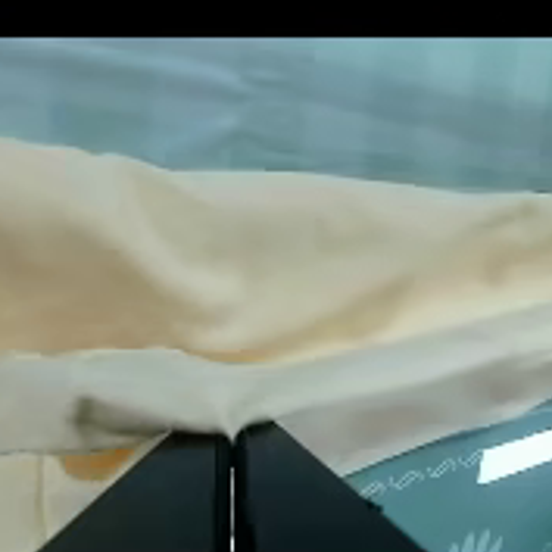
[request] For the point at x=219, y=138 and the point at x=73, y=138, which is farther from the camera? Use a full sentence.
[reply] Checking the point at x=219, y=138 against the point at x=73, y=138, the farther from the camera turns out to be the point at x=219, y=138.
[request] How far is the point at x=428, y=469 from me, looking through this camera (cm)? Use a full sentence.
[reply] The photo places the point at x=428, y=469 at a depth of 43.0 cm.
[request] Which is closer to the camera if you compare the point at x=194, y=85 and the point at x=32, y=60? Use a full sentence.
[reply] The point at x=194, y=85 and the point at x=32, y=60 differ in depth, and the closer of them is the point at x=32, y=60.
